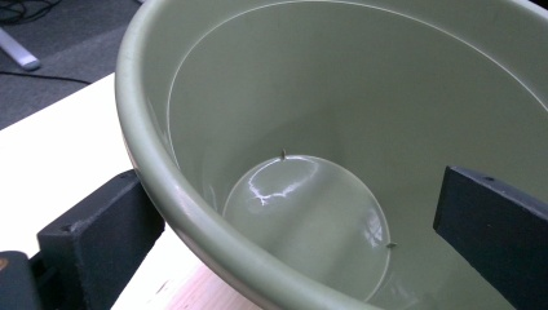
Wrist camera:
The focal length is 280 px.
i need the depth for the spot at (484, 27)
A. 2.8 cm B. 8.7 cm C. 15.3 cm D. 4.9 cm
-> C
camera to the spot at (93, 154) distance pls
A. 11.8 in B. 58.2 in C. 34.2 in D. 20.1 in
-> A
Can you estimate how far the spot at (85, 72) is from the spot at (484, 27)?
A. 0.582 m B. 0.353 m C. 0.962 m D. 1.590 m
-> D
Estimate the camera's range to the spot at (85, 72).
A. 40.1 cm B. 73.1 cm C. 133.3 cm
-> C
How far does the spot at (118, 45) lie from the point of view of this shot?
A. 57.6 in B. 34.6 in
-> A
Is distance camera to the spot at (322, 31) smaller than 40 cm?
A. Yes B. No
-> A
